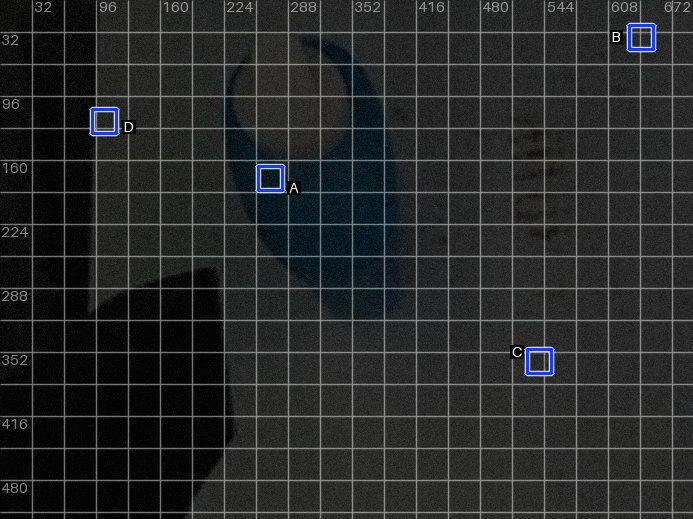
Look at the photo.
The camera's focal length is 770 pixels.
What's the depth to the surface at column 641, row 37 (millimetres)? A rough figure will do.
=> The camera sees the surface at column 641, row 37 at a depth of 420 mm.
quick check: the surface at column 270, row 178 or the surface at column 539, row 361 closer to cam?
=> Looking at the surface at column 270, row 178 and the surface at column 539, row 361, what sits nearer the lens is the surface at column 270, row 178.
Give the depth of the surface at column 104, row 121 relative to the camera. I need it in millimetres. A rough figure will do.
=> The surface at column 104, row 121 lies at roughly 445 mm from the camera.
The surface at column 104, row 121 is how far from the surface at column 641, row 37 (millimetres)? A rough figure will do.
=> The surface at column 641, row 37 and the surface at column 104, row 121 are 303 mm apart.
